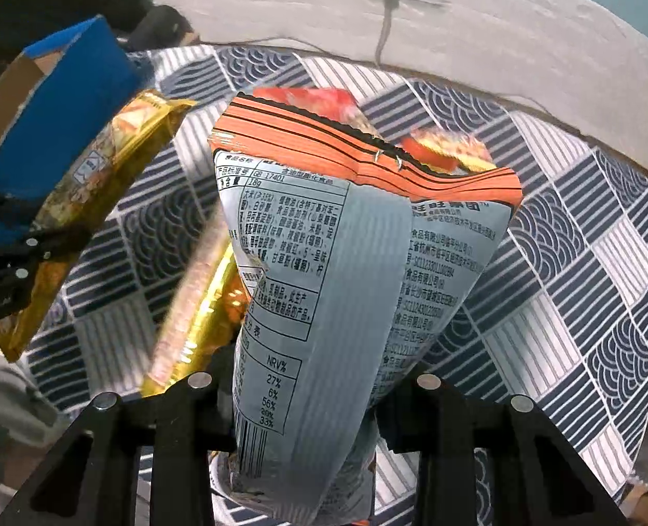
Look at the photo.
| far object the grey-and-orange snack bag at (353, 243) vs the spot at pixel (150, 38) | spot at pixel (150, 38) |
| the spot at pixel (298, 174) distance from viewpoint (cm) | 7 |
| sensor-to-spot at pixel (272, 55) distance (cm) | 27 |
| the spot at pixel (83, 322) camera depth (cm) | 21 |
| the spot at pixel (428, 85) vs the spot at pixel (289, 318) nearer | spot at pixel (289, 318) |
